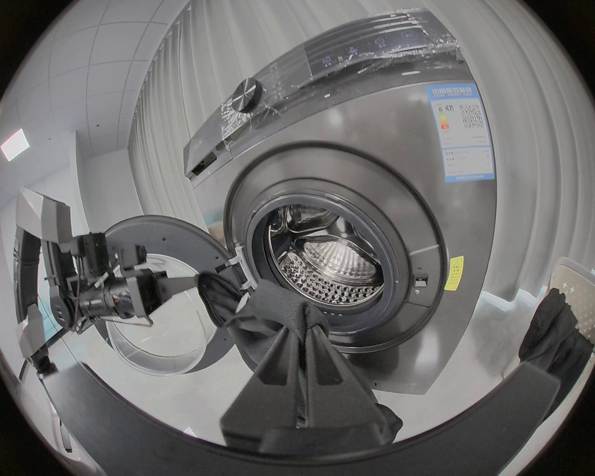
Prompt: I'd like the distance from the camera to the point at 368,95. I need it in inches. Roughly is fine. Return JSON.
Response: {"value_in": 5}

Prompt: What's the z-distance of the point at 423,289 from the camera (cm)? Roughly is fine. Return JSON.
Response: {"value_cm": 19}

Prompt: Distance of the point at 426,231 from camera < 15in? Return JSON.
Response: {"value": true}

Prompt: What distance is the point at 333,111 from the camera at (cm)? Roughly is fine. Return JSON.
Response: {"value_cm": 16}

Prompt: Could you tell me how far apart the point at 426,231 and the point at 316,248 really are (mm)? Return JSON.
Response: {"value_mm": 481}

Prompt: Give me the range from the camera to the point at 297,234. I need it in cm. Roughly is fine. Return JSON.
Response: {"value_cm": 65}

